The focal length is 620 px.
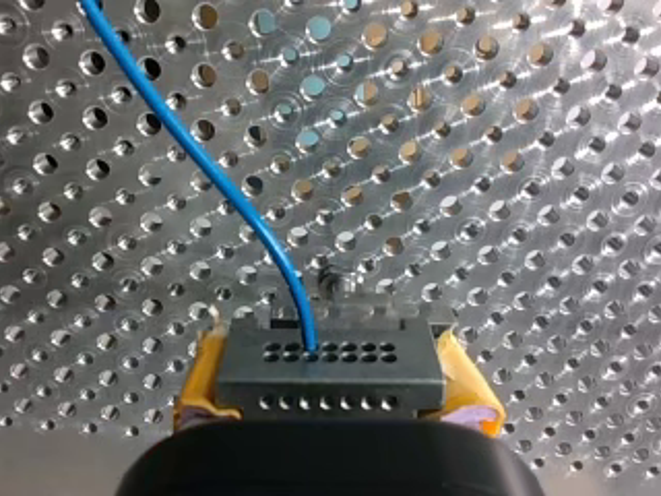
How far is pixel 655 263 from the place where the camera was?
26.6 cm

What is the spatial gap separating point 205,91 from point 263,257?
0.071 meters

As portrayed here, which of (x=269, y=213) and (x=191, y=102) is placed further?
(x=269, y=213)

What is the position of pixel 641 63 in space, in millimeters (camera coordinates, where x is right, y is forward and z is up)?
(116, 237, 69)

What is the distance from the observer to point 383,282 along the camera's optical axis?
0.886ft

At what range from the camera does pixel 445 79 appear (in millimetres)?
236

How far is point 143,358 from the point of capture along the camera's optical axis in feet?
0.932

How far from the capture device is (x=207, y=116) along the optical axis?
23.8 cm

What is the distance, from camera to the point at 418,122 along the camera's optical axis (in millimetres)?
240

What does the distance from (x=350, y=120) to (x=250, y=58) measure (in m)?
0.043

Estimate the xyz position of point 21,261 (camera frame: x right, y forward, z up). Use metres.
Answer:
(-0.131, 0.263, -0.006)

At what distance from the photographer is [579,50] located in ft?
0.754

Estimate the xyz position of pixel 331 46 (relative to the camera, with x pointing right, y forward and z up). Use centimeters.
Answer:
(0.0, 22.8, 7.3)

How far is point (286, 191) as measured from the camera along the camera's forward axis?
0.823 feet

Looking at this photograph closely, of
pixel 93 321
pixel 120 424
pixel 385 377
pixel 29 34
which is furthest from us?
pixel 120 424

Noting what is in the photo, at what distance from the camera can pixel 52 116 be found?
245mm

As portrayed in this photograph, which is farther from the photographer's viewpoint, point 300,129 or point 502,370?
point 502,370

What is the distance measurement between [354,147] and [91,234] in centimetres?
11.4

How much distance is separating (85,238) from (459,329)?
0.167 meters

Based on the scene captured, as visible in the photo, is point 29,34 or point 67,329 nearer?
point 29,34

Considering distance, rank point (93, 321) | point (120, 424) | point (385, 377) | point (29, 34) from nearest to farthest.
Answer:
point (385, 377), point (29, 34), point (93, 321), point (120, 424)

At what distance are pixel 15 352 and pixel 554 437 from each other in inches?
10.20

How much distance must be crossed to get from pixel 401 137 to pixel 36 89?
0.455 feet
